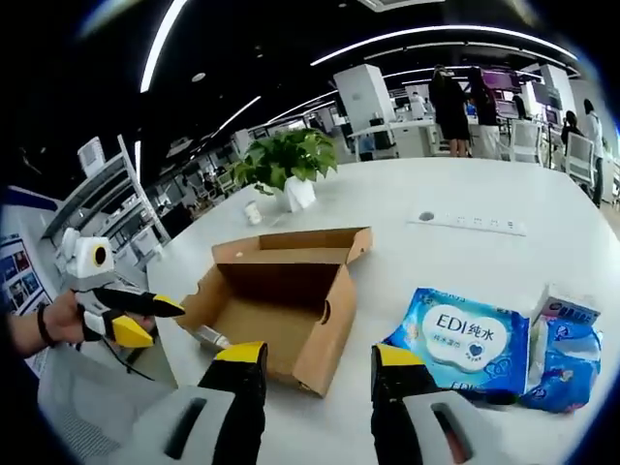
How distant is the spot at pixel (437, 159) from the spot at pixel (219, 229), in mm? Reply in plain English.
About 1113 millimeters apart.
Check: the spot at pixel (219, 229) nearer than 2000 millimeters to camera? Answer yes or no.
Yes
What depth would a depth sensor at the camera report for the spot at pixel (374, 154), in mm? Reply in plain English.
The spot at pixel (374, 154) sits about 3693 millimeters away.
